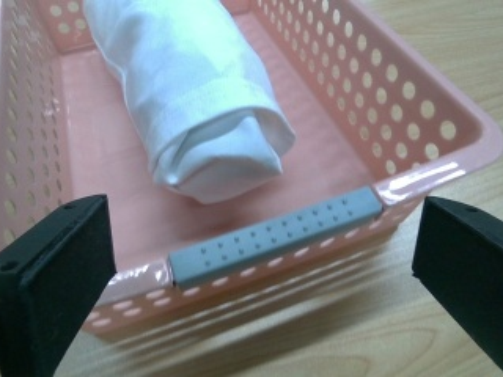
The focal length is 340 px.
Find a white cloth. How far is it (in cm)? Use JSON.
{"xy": [216, 134], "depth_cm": 17.2}
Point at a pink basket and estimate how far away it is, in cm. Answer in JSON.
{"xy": [396, 135], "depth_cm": 19.6}
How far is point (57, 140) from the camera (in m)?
0.238
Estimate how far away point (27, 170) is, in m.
0.176
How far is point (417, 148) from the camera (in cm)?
18.5
